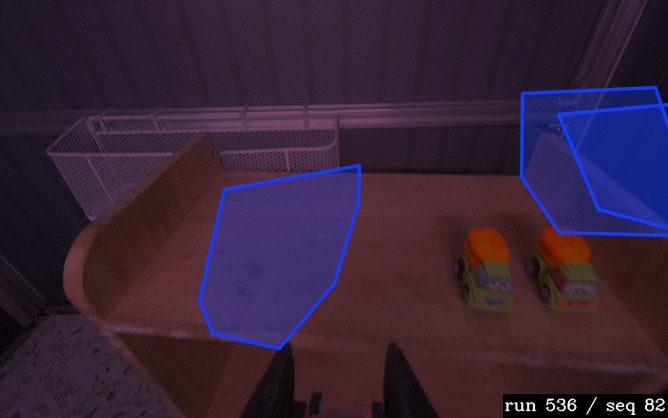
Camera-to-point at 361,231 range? 26.1 centimeters.
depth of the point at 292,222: 27.5 centimeters.
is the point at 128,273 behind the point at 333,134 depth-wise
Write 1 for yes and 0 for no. 0
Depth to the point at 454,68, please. 41.1 centimeters.
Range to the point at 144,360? 24.6 centimeters.
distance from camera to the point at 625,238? 19.1 centimeters.
